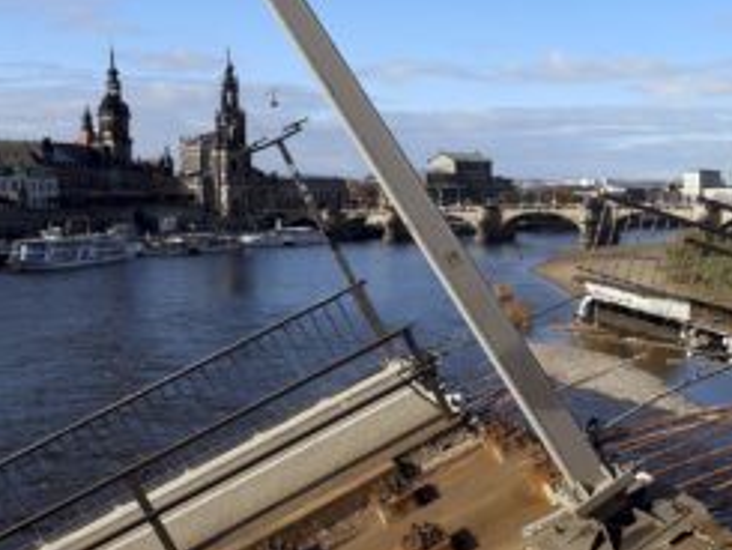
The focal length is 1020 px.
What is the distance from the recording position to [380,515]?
11204mm

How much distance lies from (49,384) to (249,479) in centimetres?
4201

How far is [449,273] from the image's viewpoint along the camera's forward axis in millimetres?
7478

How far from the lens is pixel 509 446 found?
39.0 feet

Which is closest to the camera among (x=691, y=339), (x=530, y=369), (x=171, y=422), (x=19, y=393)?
(x=530, y=369)

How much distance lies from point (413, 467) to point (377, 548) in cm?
153

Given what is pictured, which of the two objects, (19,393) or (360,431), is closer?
(360,431)

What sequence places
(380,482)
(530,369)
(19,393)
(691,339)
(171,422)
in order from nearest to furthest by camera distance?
(530,369) < (380,482) < (691,339) < (171,422) < (19,393)

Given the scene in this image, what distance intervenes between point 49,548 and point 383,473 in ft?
12.2

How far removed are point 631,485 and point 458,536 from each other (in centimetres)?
274

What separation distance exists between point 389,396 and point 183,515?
2.73 metres

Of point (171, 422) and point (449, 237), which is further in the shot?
point (171, 422)

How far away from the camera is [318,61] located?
7583 mm

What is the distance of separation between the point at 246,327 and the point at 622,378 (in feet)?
104

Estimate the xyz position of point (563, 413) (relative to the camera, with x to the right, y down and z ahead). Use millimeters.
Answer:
(1479, 1047, 7497)

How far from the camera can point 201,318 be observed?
256 ft

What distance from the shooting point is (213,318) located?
78.2 meters

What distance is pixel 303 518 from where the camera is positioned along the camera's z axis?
11.6 meters

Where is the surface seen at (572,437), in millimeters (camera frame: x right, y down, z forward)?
(1560, 1238, 7555)

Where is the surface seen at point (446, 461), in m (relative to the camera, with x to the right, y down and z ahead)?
(0.98, 2.21, 12.05)

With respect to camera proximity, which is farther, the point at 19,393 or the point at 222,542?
the point at 19,393

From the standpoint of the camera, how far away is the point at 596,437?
31.8 feet

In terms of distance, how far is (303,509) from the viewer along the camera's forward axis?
11895mm
